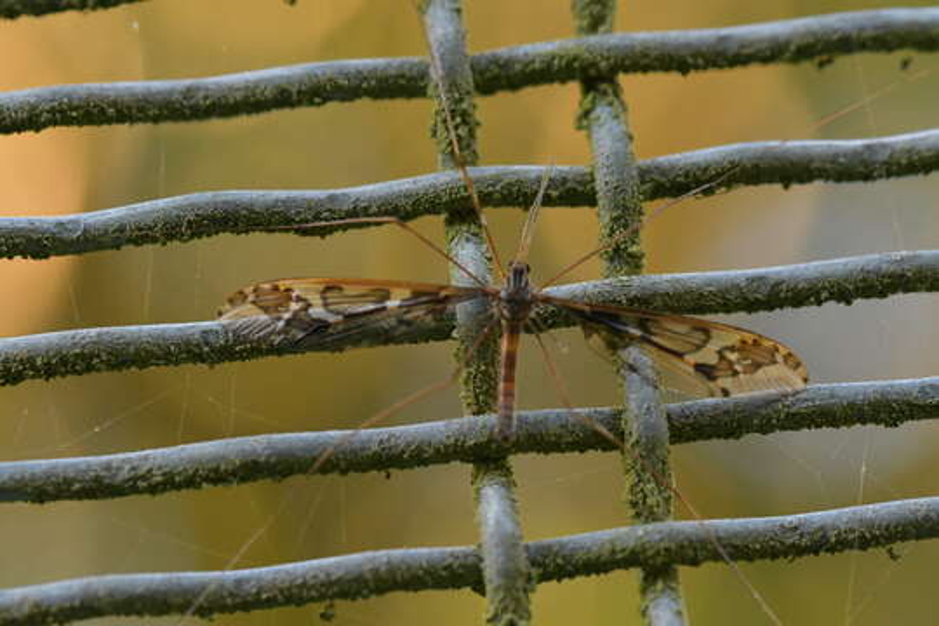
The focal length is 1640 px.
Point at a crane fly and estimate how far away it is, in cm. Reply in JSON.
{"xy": [512, 310], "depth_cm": 13.9}
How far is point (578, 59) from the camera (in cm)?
14.0
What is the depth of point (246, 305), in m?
0.14
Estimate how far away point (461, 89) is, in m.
0.14
